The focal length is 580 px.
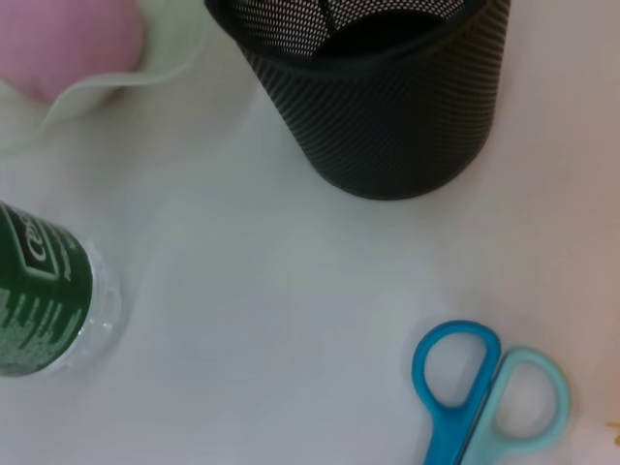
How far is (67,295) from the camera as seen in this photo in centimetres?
20.2

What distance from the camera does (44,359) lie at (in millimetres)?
205

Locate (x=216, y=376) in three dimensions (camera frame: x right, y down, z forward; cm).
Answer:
(-3.9, 5.5, 22.7)

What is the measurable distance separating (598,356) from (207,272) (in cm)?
14.7

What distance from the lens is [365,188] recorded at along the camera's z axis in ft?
0.727

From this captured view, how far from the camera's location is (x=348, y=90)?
14.6 cm

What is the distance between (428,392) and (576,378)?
1.95 inches

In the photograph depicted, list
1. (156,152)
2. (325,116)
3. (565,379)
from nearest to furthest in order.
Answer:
(325,116) → (565,379) → (156,152)

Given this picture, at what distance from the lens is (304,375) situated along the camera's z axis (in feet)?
0.722

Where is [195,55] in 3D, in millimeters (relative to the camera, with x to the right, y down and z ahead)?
(-55, -81, 267)

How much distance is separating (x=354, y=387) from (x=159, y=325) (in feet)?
0.272

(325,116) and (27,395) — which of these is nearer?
(325,116)

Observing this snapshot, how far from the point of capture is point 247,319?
0.231m

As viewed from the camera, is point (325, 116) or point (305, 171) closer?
point (325, 116)

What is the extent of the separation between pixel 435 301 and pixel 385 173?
5.1cm

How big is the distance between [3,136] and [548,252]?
247 mm

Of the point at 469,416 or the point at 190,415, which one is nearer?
the point at 469,416

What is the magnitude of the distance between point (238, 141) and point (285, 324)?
0.081 meters

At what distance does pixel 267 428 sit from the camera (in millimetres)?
218

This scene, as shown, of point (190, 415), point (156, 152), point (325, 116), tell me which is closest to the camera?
point (325, 116)

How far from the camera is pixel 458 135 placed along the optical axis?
0.193 metres

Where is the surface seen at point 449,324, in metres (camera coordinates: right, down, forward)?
(0.047, 0.032, 0.208)

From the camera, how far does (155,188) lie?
0.255 metres
